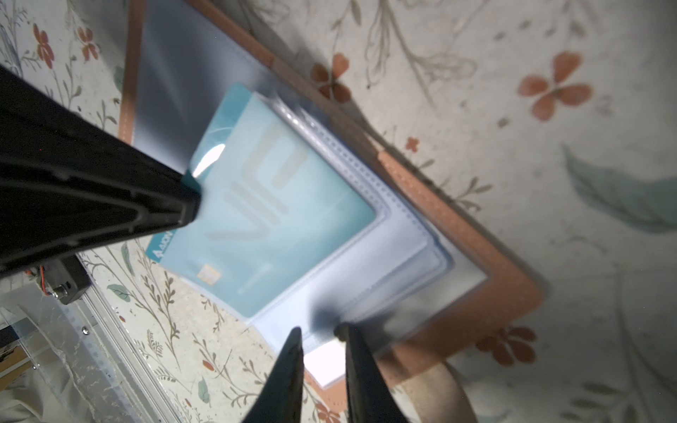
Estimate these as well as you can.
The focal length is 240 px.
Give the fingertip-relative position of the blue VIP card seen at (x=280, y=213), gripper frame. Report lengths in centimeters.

1.6 to the left, then 5.1 up, then 0.7 forward

